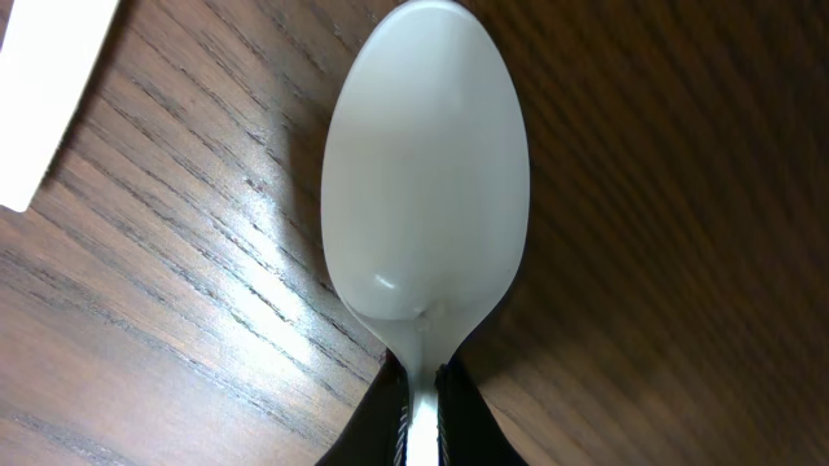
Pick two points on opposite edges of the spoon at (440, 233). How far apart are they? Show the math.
True span: about 3.8 cm
Endpoints: (321, 233), (525, 233)
Apparent span = 525 - 321 = 204 px
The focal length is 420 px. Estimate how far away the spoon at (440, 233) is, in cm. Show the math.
Depth = focal length * true span / apparent span = 420 * 3.8 / 204 = 7.8 cm
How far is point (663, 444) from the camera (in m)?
0.108
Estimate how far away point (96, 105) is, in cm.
7.0
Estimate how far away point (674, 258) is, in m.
0.084
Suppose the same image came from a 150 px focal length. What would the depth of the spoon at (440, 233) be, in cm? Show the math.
Depth = focal length * true span / apparent span = 150 * 3.8 / 204 = 2.8 cm
